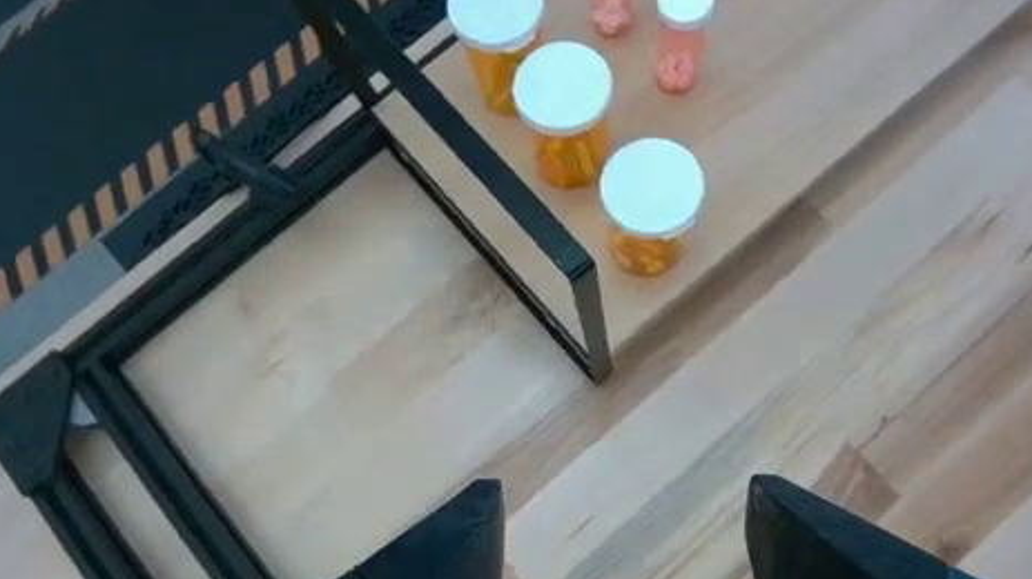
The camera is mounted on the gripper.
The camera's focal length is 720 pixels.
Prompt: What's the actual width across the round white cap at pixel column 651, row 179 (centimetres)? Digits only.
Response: 4.6

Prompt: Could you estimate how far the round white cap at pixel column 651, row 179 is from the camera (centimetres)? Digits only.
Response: 31.6

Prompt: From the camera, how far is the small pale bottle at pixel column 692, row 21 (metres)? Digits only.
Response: 0.335

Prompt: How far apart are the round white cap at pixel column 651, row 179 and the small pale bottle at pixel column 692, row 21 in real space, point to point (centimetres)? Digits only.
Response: 8.5

